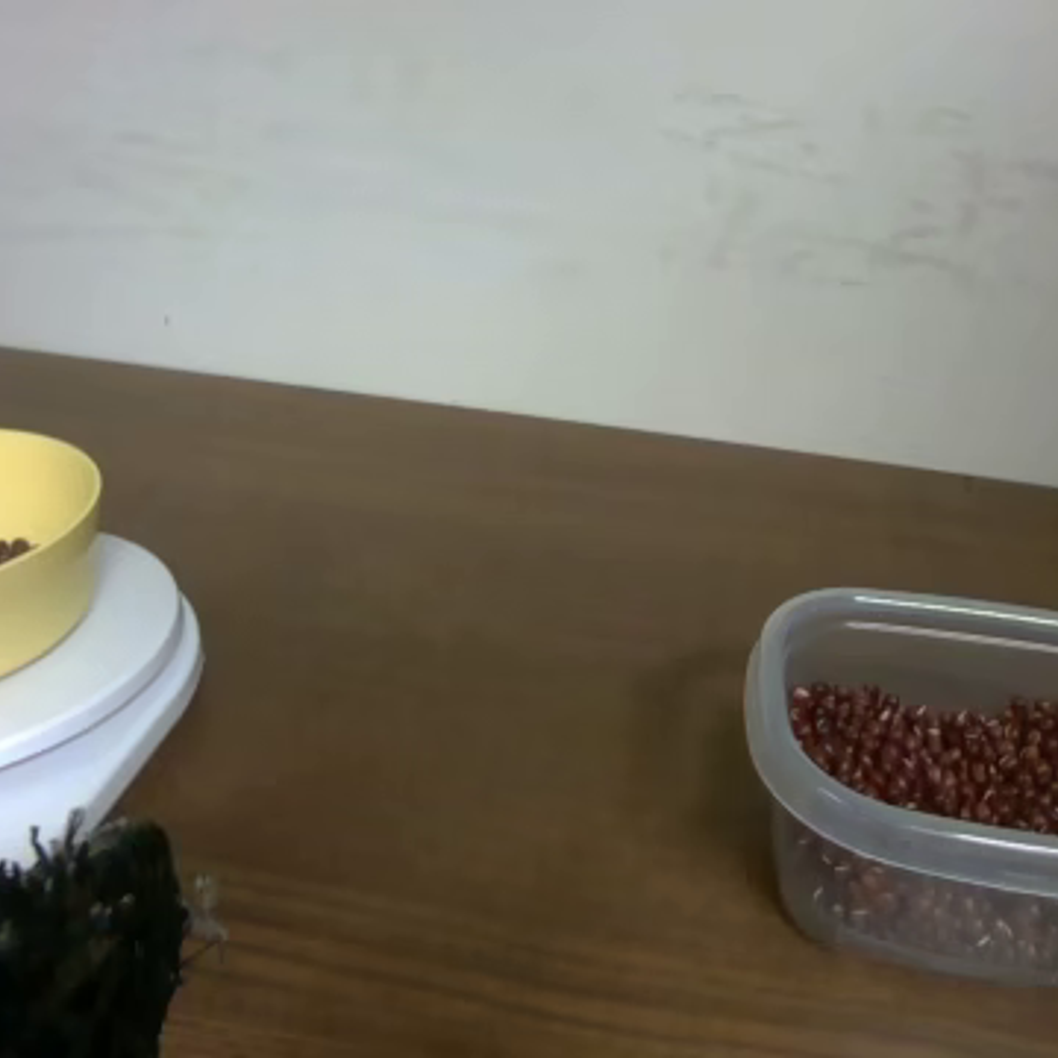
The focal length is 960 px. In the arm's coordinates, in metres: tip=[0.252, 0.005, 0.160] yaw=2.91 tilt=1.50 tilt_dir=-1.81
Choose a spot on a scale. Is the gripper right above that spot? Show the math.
Scale: at (83, 692)
Where the gripper would land: below the image
Error right in the image ≈ -0.170 m
Error up in the image ≈ 0.176 m
Image right, in the arm's axes = (cos(yaw), sin(yaw)) = (cos(2.91), sin(2.91)) = (-0.973, 0.230)
Image up, in the arm's axes = (-sin(yaw), cos(yaw)) = (-0.230, -0.973)
Move = error right × image right + error up × image up = -0.170 × (-0.973, 0.230) + 0.176 × (-0.230, -0.973) = (0.125, -0.210) m
Goal = tip + move = (0.252, 0.005) + (0.125, -0.210) = (0.377, -0.205) m
Length of the move = √(0.125² + (-0.210)²) = 0.244 m
Lined up (within 0.02 m)? 0.244 ≥ 0.02, so no
